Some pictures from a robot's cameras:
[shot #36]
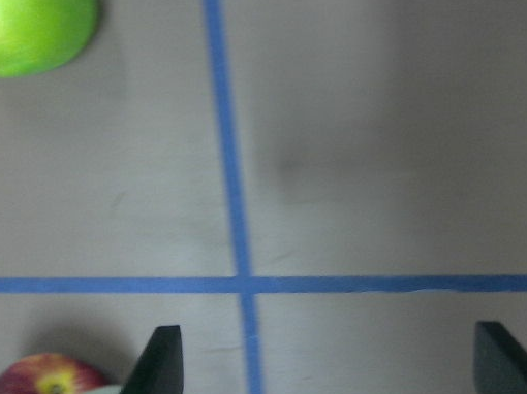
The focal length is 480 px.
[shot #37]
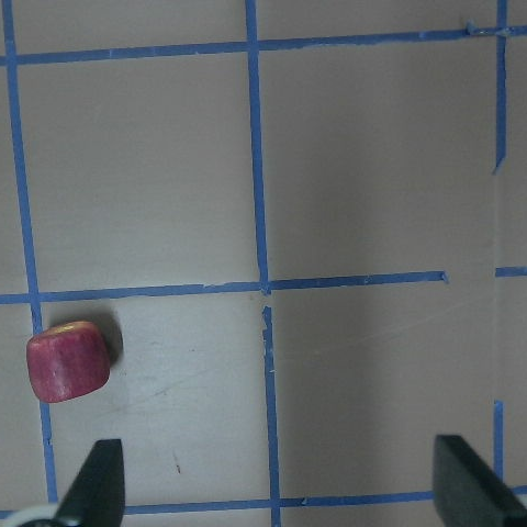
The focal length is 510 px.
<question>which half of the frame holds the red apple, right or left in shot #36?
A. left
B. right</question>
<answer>A</answer>
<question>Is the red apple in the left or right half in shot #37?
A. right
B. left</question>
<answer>B</answer>
